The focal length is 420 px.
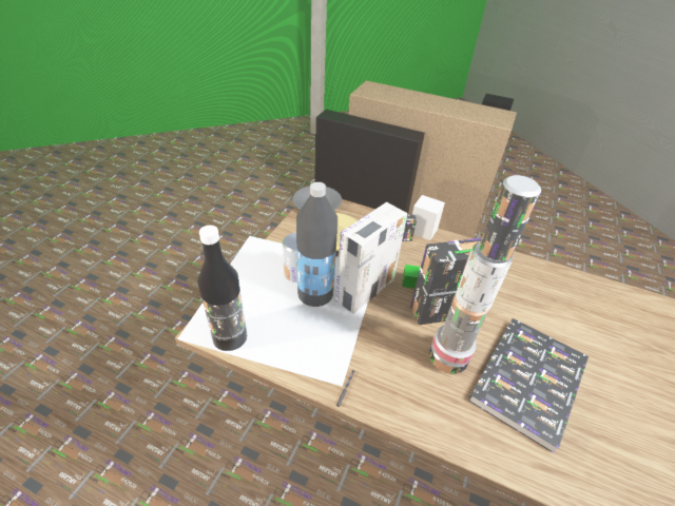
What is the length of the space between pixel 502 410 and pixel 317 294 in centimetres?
44.9

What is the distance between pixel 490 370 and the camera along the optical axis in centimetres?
86.3

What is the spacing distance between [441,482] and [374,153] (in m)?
1.554

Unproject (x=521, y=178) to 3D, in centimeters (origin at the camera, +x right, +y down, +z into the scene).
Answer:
(27.2, -11.0, 61.4)

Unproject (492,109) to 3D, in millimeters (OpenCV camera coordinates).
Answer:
(807, -752, 2172)

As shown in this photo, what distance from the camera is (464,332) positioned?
31.06 inches

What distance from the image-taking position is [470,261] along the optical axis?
0.703m

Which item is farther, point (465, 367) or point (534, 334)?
point (534, 334)

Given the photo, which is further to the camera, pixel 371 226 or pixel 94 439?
pixel 94 439

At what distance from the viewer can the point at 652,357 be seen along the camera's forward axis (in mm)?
934

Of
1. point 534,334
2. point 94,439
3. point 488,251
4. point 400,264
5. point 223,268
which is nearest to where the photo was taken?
point 488,251

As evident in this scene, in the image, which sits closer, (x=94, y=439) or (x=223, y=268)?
(x=223, y=268)

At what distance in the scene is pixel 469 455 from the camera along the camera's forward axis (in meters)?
0.753

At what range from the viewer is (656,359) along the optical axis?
36.63 inches

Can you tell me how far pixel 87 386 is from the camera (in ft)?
5.971

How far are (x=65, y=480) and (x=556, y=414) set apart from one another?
169.4 centimetres

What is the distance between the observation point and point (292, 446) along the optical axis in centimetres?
167.4

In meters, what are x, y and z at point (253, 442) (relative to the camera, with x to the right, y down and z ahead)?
(-0.338, 0.764, 1.679)

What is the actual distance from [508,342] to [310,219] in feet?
1.687

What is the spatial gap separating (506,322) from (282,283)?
1.811 feet

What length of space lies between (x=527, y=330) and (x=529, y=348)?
50 mm

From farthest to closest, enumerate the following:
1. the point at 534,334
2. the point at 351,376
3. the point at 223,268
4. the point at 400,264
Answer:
the point at 400,264, the point at 534,334, the point at 351,376, the point at 223,268

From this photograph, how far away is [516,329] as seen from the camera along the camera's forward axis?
94.7 cm
